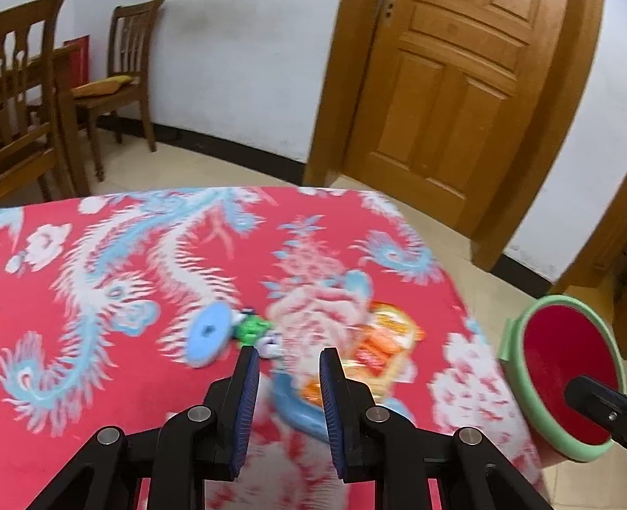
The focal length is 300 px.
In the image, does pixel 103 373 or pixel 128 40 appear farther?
pixel 128 40

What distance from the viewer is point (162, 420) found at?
151 millimetres

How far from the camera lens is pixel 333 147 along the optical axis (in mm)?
1326

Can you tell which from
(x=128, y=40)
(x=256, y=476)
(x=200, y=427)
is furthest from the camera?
(x=128, y=40)

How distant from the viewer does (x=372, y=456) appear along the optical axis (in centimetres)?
6.4

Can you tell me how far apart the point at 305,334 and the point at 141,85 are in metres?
1.630

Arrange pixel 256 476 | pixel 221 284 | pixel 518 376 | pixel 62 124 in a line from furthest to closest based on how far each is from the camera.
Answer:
1. pixel 62 124
2. pixel 518 376
3. pixel 221 284
4. pixel 256 476

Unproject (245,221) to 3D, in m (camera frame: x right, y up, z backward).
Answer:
(-0.070, 0.035, -0.309)

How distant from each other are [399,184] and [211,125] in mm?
1020

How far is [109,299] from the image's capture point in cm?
20.5

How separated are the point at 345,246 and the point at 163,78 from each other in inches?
65.00

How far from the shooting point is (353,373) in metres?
0.183

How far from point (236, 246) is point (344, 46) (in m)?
1.098

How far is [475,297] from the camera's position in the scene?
114.1 cm

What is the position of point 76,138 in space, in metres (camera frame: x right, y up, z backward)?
(-0.935, 0.495, -0.889)

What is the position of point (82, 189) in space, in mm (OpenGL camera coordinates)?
(-989, 309, -1020)

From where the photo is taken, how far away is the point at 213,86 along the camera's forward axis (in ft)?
4.249

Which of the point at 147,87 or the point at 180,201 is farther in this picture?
the point at 147,87

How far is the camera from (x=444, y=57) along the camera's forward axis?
1049 millimetres

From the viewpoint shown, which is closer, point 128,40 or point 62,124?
point 62,124

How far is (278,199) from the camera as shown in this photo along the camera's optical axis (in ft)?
1.148

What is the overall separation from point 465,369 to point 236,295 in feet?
0.665

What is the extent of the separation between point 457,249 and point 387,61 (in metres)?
0.945
